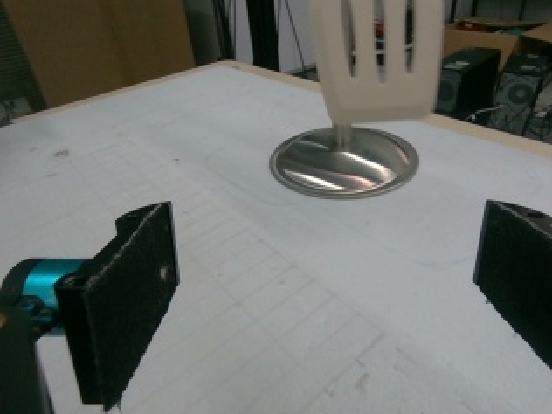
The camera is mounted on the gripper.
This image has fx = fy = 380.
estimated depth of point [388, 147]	14.7 inches
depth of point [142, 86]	29.0 inches
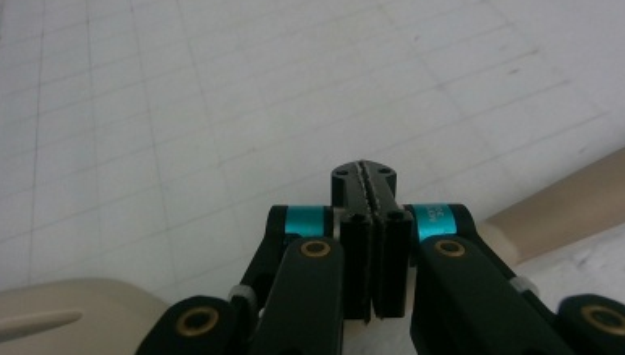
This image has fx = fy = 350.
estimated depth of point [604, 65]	5.6 inches
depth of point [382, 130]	5.4 inches
